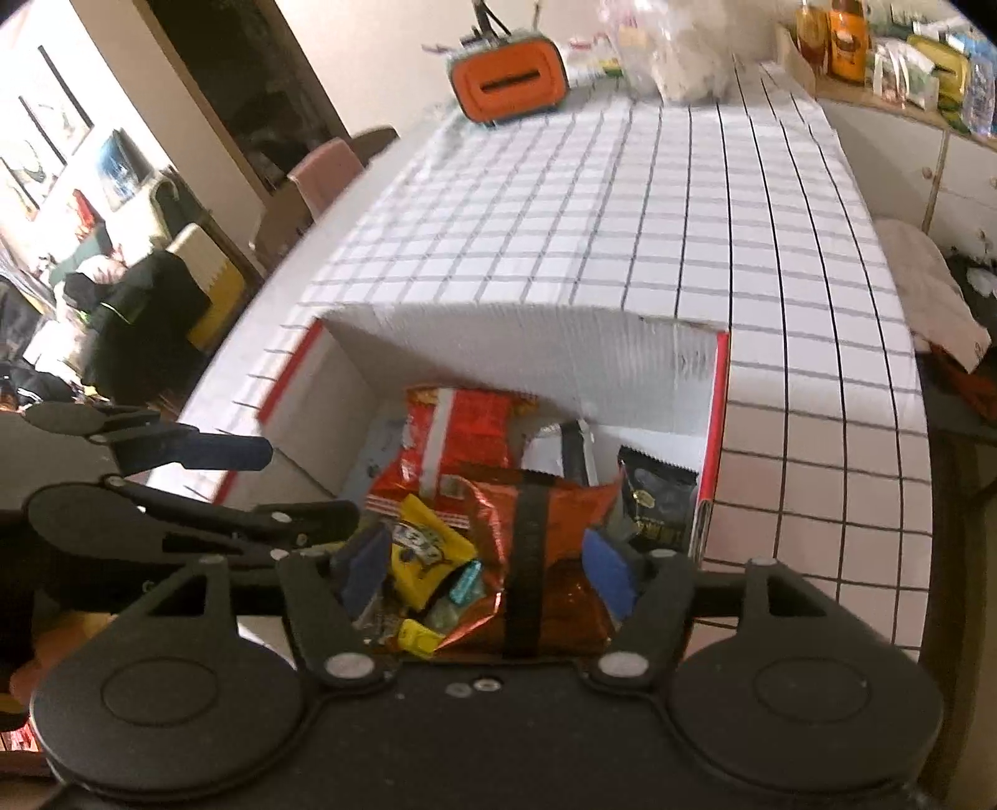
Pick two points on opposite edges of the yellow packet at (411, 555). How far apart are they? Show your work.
True size ~ 4.6 cm
Endpoints: (392, 575), (444, 523)
Apparent size = sqrt((444 - 392)**2 + (575 - 523)**2) = 74 px
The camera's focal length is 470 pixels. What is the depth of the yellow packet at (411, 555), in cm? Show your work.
Depth = focal length * true size / apparent size = 470 * 4.6 / 74 = 29.2 cm
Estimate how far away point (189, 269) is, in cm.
160.5
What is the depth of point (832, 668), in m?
0.045
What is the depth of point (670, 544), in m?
0.232
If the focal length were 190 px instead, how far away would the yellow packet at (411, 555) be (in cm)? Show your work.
Depth = focal length * true size / apparent size = 190 * 4.6 / 74 = 11.8 cm
